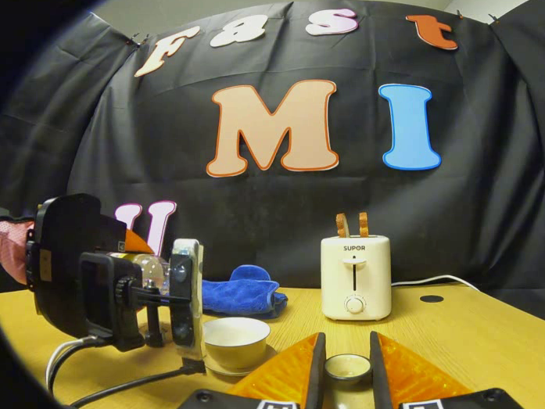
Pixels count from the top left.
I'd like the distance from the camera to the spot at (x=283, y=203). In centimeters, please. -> 68.5
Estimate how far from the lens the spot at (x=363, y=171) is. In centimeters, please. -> 62.3
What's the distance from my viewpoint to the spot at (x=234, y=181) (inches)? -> 28.6
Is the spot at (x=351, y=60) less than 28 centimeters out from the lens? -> No
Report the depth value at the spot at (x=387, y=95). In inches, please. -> 23.8
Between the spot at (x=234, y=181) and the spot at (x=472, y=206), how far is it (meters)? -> 0.678
